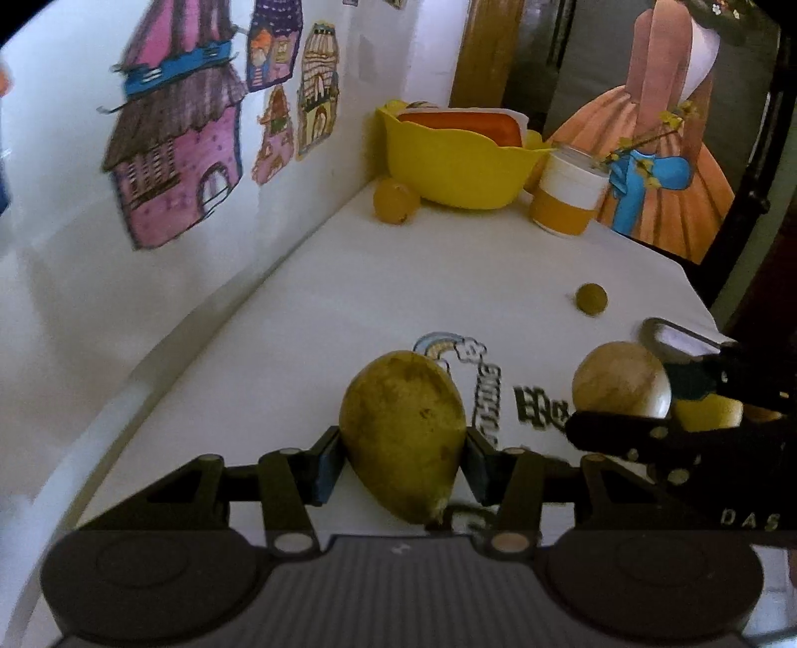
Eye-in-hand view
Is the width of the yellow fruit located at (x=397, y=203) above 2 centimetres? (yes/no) yes
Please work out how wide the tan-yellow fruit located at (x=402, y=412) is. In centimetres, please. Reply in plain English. My estimate is 4.8 centimetres.
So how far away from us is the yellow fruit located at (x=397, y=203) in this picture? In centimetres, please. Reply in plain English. Depth: 33.4 centimetres.
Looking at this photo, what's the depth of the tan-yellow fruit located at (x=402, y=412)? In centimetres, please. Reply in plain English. Looks like 12.8 centimetres.
